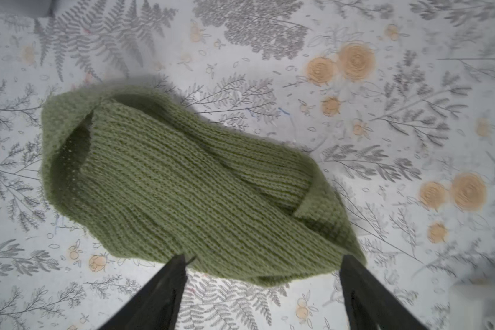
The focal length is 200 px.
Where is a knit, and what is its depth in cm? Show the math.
Position in the image: (170, 184)
Endpoints: (42, 154), (346, 214)
Apparent size = √((346 − 42)² + (214 − 154)²) = 310 px
Actual size ≈ 27.2 cm
Distance = focal length × actual size ÷ apparent size = 200 × 27.2 ÷ 310 = 17.5 cm
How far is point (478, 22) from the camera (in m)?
0.22
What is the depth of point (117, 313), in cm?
6.2
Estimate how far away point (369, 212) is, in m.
0.21
